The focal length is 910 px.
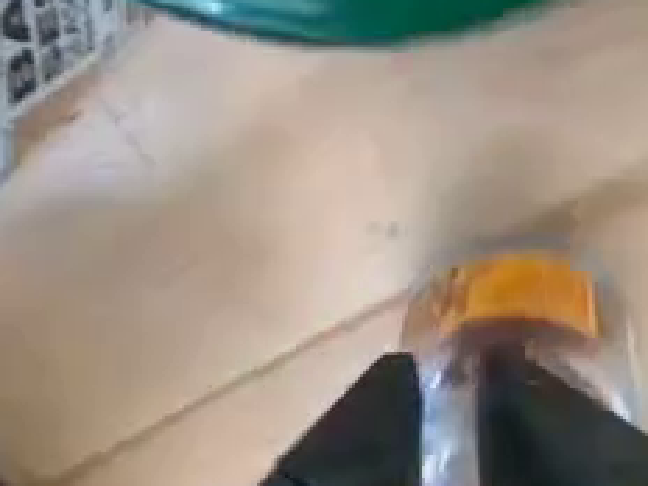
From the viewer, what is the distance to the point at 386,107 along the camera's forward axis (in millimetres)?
155

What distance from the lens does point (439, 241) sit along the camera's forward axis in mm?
166

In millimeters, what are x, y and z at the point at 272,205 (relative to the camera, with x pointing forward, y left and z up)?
(170, 10, 7)

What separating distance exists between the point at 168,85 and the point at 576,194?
0.244 ft

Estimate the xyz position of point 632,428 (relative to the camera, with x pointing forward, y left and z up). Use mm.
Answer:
(79, -27, -16)

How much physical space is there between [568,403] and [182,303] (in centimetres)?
11.3

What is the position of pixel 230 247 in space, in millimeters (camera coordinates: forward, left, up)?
(176, 18, -1)

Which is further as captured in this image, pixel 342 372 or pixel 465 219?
pixel 342 372

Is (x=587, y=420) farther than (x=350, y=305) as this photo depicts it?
No

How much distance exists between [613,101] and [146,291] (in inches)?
3.85

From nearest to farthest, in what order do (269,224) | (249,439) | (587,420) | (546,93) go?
(587,420) < (546,93) < (269,224) < (249,439)

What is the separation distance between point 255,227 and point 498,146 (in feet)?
0.159

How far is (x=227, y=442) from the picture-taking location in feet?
0.664

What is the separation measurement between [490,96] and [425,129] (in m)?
0.013

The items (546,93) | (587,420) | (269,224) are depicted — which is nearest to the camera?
(587,420)

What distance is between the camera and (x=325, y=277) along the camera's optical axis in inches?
6.89

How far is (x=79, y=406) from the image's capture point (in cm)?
20.6

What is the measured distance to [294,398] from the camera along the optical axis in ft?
0.629

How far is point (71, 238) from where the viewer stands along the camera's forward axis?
18.3cm

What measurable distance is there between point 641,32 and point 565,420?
8.2 cm

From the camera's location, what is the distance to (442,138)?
0.156 m

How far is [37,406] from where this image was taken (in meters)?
0.209

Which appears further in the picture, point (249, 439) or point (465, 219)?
point (249, 439)
